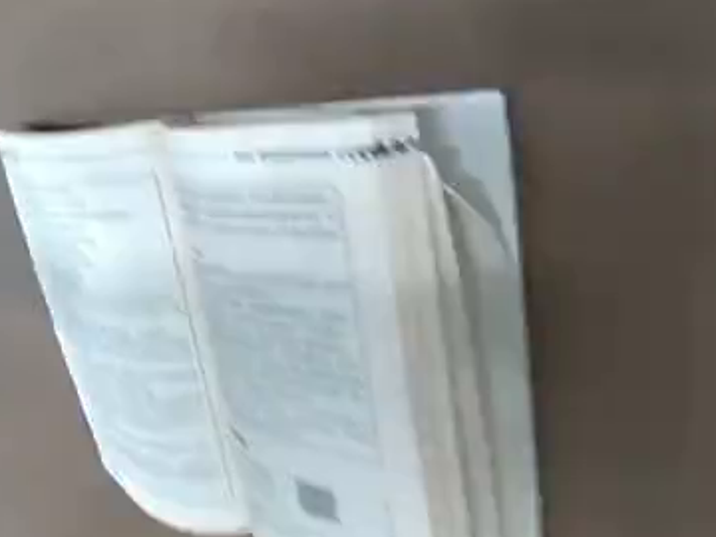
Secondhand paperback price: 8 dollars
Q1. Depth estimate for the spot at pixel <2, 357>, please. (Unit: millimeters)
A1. approx. 602 mm

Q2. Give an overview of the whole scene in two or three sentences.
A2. A thick book lies open on a plain brown surface, with blurry printed text on its pale pages. The left page extends outward, and the stacked page edges and a pale cover show on the right. The whole image is soft and out of focus.

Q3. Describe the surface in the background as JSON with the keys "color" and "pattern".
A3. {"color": "brown", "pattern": "plain"}

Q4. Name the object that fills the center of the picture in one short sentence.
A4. It is an open book with printed pages.

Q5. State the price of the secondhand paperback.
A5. 8 dollars

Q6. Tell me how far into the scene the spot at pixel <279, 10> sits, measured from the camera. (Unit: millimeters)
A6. approx. 326 mm

